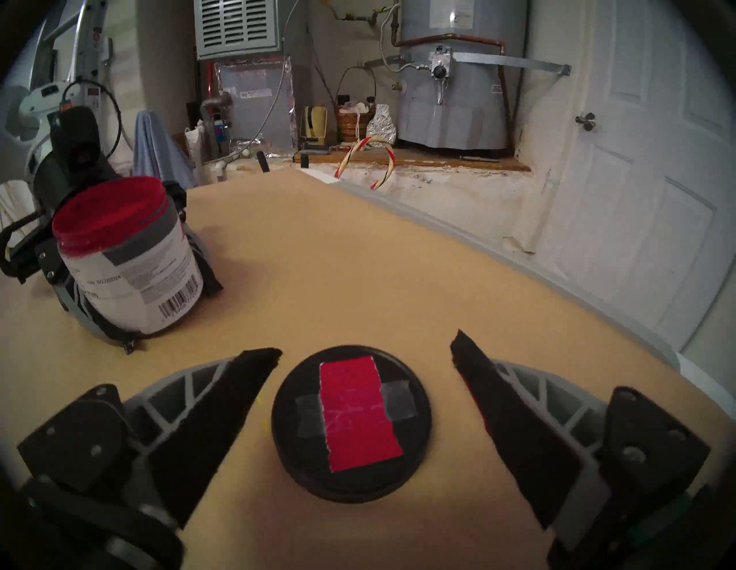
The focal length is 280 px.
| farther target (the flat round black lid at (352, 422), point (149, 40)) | point (149, 40) |
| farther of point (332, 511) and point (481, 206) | point (481, 206) |
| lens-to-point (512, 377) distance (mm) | 81 |
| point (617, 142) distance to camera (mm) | 775 |
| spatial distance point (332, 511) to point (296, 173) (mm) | 425 |
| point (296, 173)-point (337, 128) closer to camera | point (296, 173) |
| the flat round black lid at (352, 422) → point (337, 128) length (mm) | 1628 |
